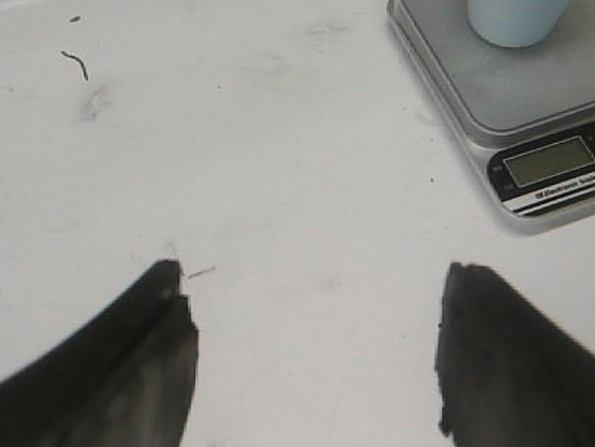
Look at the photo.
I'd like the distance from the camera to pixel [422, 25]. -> 47.5 cm.
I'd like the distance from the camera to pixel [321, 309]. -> 42.3 cm.
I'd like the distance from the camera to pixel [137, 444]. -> 9.5 cm.
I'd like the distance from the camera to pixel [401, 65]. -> 50.7 cm.
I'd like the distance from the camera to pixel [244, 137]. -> 48.2 cm.
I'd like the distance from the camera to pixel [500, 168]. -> 43.7 cm.
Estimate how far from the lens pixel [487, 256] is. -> 43.4 cm.
